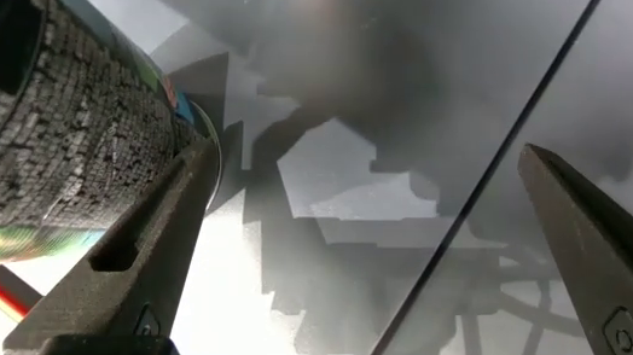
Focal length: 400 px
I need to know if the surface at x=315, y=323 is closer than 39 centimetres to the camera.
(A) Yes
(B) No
A
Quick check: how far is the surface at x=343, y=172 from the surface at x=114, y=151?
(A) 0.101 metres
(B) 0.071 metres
A
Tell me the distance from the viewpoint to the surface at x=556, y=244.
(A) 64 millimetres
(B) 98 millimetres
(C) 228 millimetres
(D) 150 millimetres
B
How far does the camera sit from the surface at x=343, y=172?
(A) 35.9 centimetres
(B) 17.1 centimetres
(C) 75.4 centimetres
B
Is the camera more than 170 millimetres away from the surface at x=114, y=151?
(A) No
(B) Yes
A
